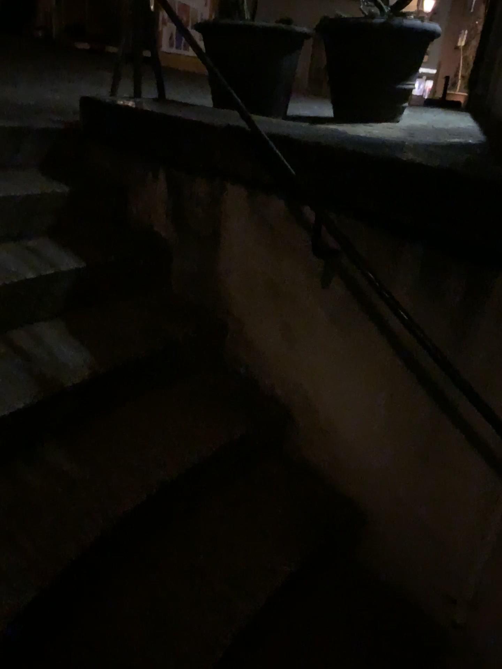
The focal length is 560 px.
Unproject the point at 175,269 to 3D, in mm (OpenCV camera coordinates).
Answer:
(-279, -216, 2074)

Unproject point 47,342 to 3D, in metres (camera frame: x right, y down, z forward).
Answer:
(-0.59, 0.04, 1.63)

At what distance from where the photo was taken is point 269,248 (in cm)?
169

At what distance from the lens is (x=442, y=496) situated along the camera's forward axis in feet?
4.73

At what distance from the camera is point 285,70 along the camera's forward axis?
7.68 feet

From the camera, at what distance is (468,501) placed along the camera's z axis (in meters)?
1.39

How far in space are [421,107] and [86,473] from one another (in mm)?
2987

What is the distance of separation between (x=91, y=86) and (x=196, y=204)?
2.77 meters

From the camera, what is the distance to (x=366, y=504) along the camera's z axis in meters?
1.64

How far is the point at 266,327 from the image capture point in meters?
1.77

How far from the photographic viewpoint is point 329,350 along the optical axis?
5.26ft

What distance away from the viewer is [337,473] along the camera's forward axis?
1702 mm

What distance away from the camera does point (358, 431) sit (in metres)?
1.60

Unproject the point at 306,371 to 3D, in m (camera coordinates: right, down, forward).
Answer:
(0.17, 0.13, 1.69)
